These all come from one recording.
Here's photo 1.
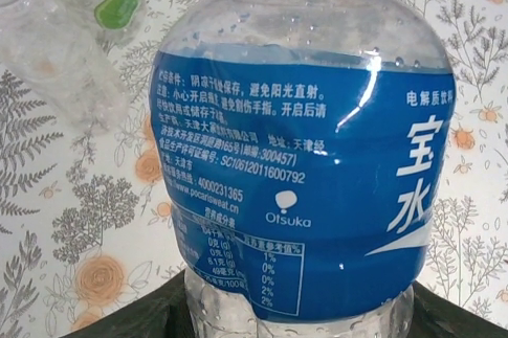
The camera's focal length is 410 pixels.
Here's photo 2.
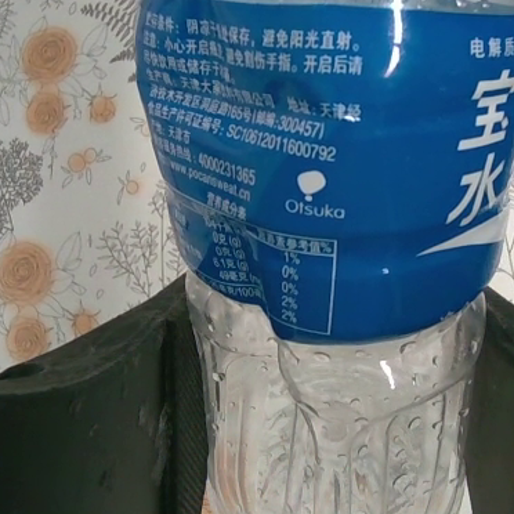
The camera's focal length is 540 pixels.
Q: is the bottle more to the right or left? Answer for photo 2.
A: right
